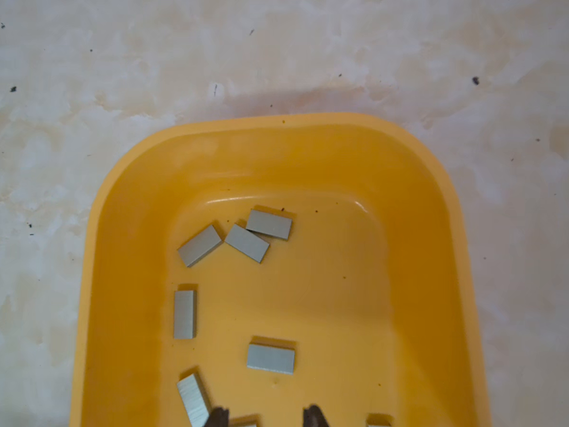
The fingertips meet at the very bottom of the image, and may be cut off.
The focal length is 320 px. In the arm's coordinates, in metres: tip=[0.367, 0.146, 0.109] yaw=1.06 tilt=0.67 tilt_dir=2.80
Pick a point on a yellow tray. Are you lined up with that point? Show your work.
Yellow tray: at (89, 351)
Spot straight below the gripper: (280, 367)
Offset right in the picture ≈ -0.082 m
Offset up in the picture ≈ 0.014 m
Picture right, in the arm's axes = (cos(yaw), sin(yaw)) = (cos(1.06), sin(1.06)) = (0.489, 0.872)
Picture up, in the arm's axes = (-sin(yaw), cos(yaw)) = (-0.872, 0.489)
Move = offset right × picture right + offset up × picture up = -0.082 × (0.489, 0.872) + 0.014 × (-0.872, 0.489) = (-0.052, -0.065) m
New position = tip + move = (0.367, 0.146) + (-0.052, -0.065) = (0.315, 0.081) m
Distance to move = √((-0.052)² + (-0.065)²) = 0.083 m
Lined up (within 0.02 m)? 0.083 ≥ 0.02, so no
